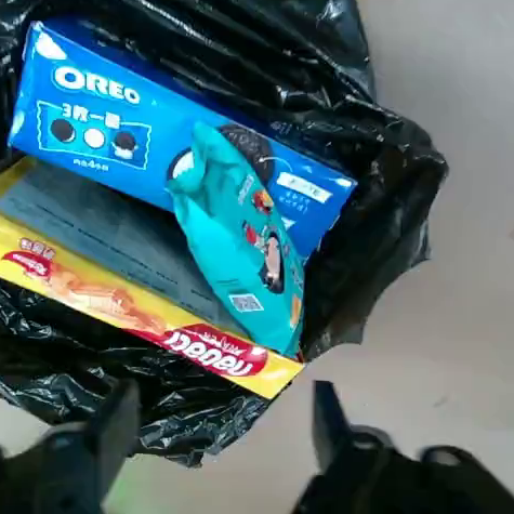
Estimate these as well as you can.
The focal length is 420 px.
In its own camera frame, must the tool tip rise or drop to point straight at the blue packet near [99, 114]?

up

How should I move — left/right, up/down — so the gripper aims at the black bag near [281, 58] (inches)? Digits only. Count right and down as positive.

0.9, -5.6

Looking at the image, how far left or right of the fingertips is the blue packet near [99, 114] (inches)? Digits only. Positive means right.

-2.5

With 1 inch more along my pointing direction, would I still be short of the blue packet near [99, 114]?

yes

